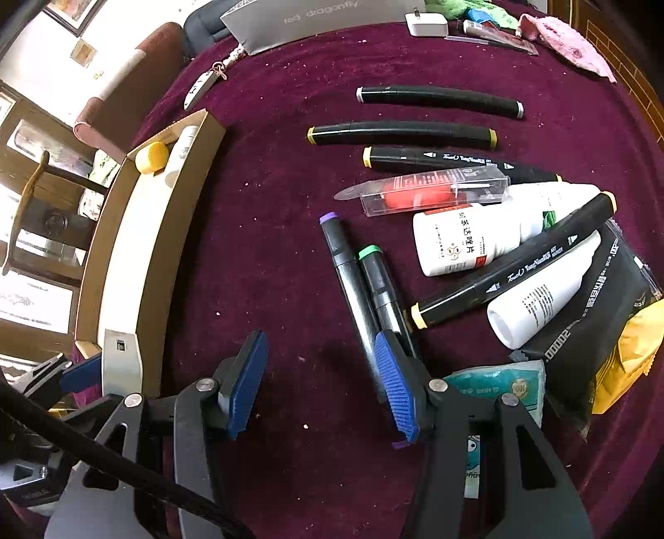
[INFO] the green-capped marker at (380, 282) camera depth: 128 mm.
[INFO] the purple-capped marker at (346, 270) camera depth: 139 mm.
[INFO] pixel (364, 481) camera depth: 116 mm.
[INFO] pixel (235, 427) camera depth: 67 mm.
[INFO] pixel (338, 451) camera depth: 127 mm.
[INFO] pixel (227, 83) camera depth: 288 mm.
